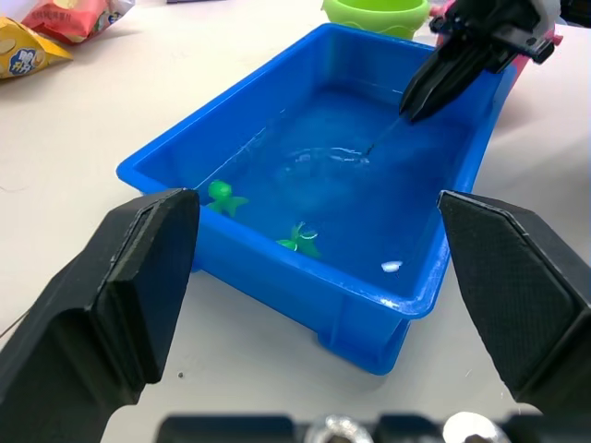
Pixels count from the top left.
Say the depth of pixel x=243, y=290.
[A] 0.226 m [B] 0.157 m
A
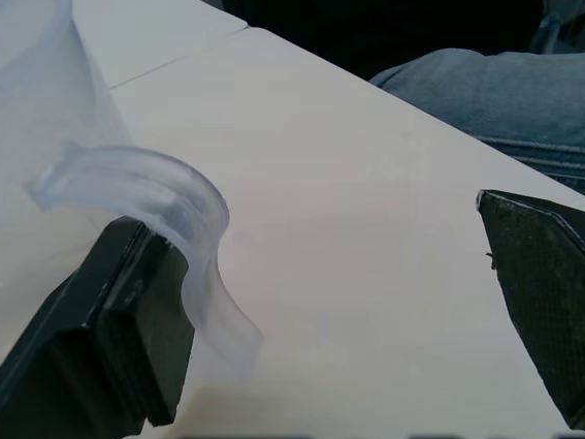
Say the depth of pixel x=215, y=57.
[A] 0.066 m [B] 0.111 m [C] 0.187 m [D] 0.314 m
D
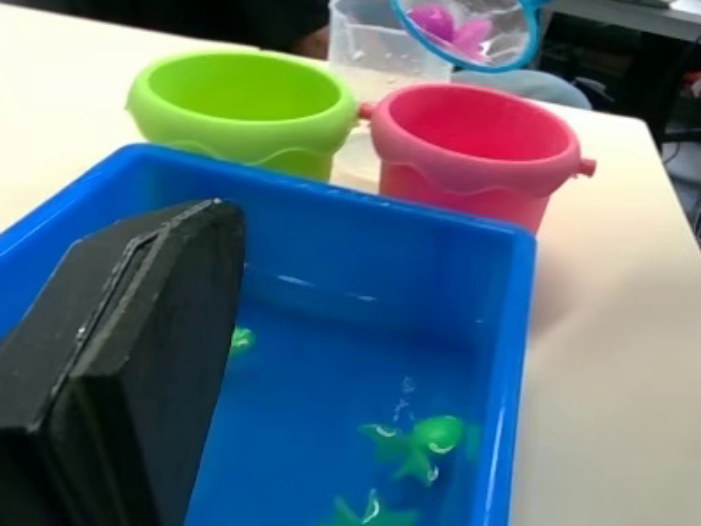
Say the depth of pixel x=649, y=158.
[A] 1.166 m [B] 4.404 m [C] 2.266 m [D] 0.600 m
D
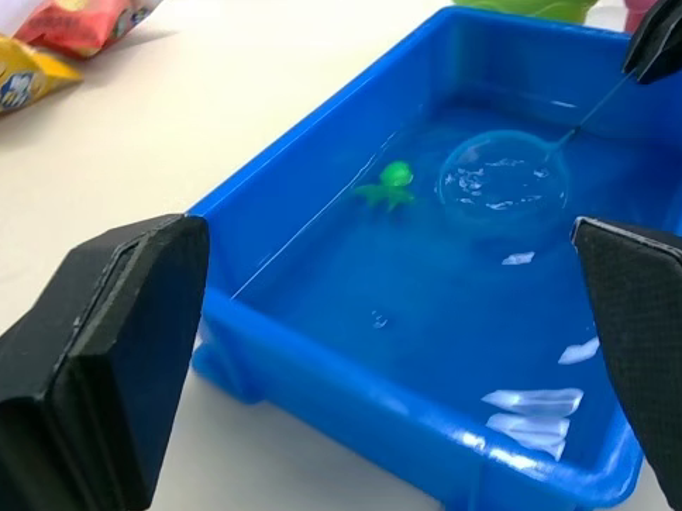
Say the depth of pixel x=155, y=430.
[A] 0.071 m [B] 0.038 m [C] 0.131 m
A
